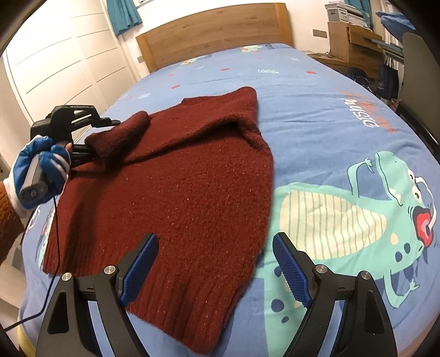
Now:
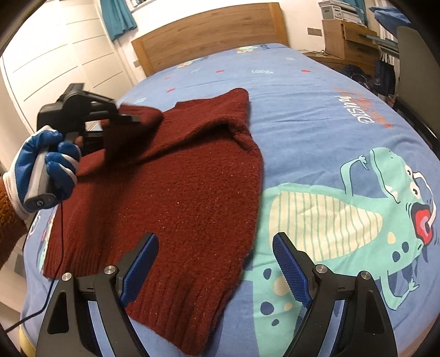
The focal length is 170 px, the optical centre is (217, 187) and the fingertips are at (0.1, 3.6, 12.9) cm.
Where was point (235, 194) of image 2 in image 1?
[247, 191]
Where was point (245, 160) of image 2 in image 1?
[256, 158]
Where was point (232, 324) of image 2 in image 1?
[243, 322]
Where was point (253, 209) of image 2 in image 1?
[265, 207]
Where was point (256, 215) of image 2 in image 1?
[268, 213]
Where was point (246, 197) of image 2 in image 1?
[258, 194]
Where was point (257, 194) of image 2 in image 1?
[269, 192]
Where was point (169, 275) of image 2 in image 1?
[179, 273]
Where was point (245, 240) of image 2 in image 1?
[258, 237]
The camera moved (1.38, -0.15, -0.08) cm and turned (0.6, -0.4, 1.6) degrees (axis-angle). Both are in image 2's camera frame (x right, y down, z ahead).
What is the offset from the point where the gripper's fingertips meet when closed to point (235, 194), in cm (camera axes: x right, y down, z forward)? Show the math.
Match in image 1: (247, 191)
Lens distortion: small
Corrected for the turn = (247, 191) rotated by (-0.6, 0.4, -1.6) degrees = (248, 192)
Disparity in x = 248 − 235 = 13 px
Pixels from centre = 248 − 217 = 31 px
Depth = (focal length × move right − pixels from centre × move ahead) ÷ disparity = (170 × 1.38 − 31 × (-0.08)) ÷ 13 = (234.6 − (-2.48)) ÷ 13 = 237.08 ÷ 13 = 18.2 cm
Right of the camera = (x − centre x) × depth ÷ focal length = (235 − 217) × 18.2 ÷ 170 = 1.9 cm
Down from the camera = (y − centre y) × depth ÷ focal length = (194 − 187) × 18.2 ÷ 170 = 0.7 cm
From the fingertips = (right, down, depth) − fingertips = (1.9, 0.7, 18.2) − (0.1, 3.6, 12.9) = (1.8, -2.9, 5.3) cm
Would closing now pinch that exact spot? no
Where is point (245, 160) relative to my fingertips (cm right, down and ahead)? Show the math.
Match in image 1: (256, 158)
Lens distortion: small
Corrected for the turn = (256, 158) rotated by (-0.6, 0.4, -1.6) degrees = (256, 159)
Disparity in x = 256 − 245 = 11 px
Pixels from centre = 256 − 217 = 39 px
Depth = (focal length × move right − pixels from centre × move ahead) ÷ disparity = (170 × 1.38 − 39 × (-0.08)) ÷ 11 = (234.6 − (-3.12)) ÷ 11 = 237.72 ÷ 11 = 21.6 cm
Right of the camera ≈ 3.7 cm
Down from the camera ≈ -3.5 cm
From the fingertips = (right, down, depth) − fingertips = (3.7, -3.5, 21.6) − (0.1, 3.6, 12.9) = (3.6, -7.1, 8.7) cm
Would closing now pinch that exact spot? no
